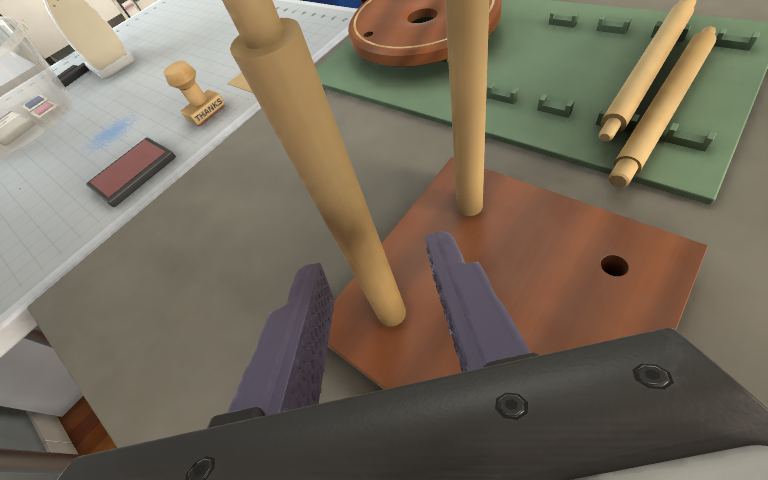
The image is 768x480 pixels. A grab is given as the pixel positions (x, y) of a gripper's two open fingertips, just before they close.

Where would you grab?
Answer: [[555, 33], [572, 11]]

